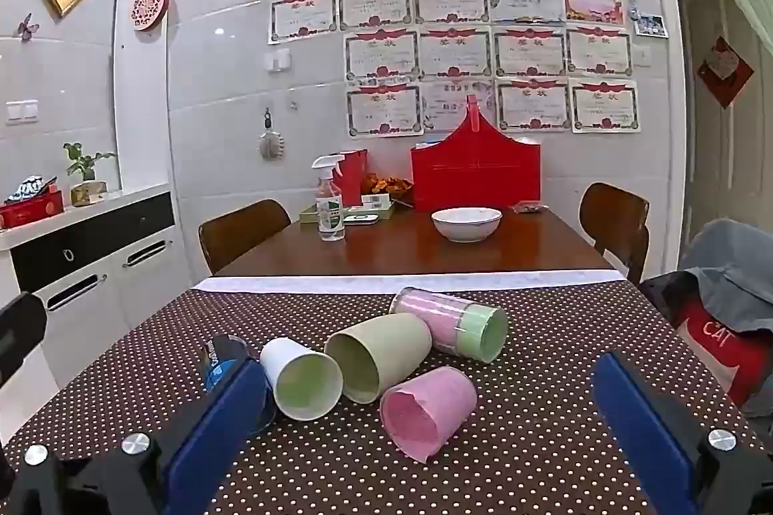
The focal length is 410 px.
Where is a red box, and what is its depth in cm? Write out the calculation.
Pixel: (476, 167)
Endpoints: (411, 155), (540, 149)
Span in pixels = sqrt((540 - 411)^2 + (155 - 149)^2) = 129 px
Real span ≈ 41.6 cm
Distance = focal length * real span / span in pixels = 410 * 41.6 / 129 = 132.2 cm
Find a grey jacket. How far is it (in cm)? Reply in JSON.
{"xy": [753, 281], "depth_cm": 57.5}
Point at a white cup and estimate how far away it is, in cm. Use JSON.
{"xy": [306, 380], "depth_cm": 38.9}
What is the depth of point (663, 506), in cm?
6.5
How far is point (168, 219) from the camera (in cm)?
155.0
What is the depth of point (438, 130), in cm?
145.7
